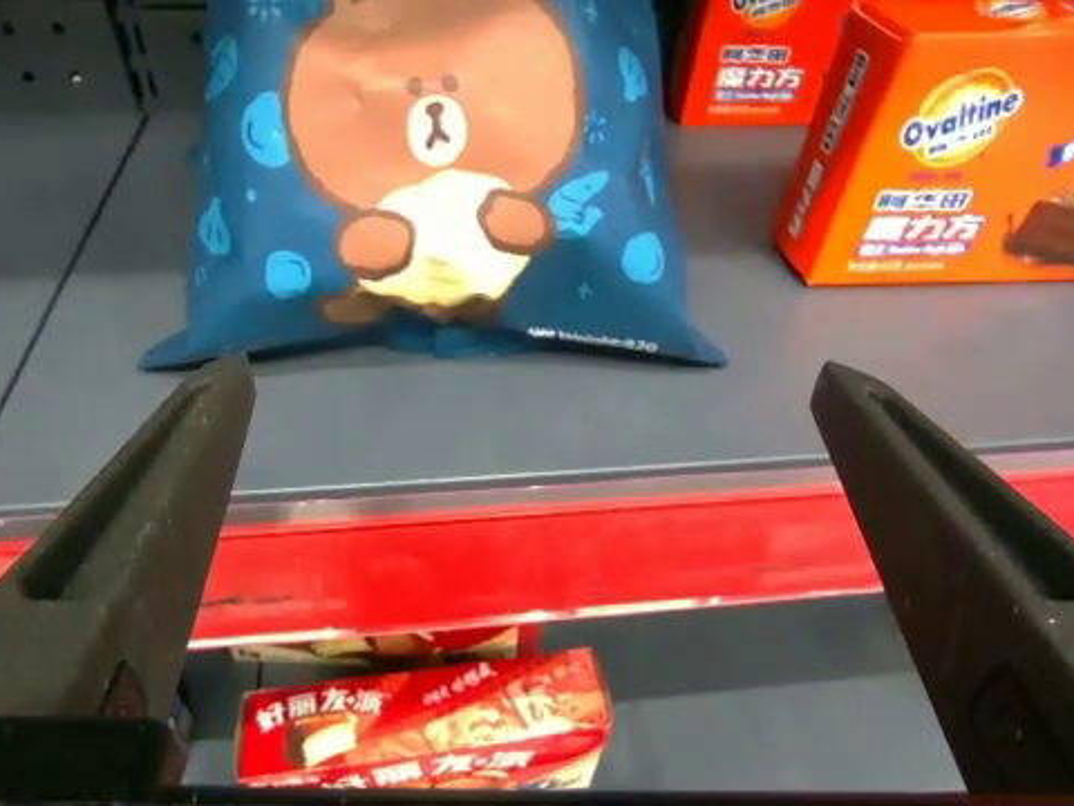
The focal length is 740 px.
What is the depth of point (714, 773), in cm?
58.9
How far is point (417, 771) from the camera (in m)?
0.488
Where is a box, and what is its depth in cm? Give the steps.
Position in the image: (486, 724)
Opposite edges: (240, 718), (609, 718)
Span in pixels = 609 - 240 = 369 px
Real span ~ 25.2 cm
Depth = focal length * real span / span in pixels = 740 * 25.2 / 369 = 50.5 cm
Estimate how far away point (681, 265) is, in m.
0.248
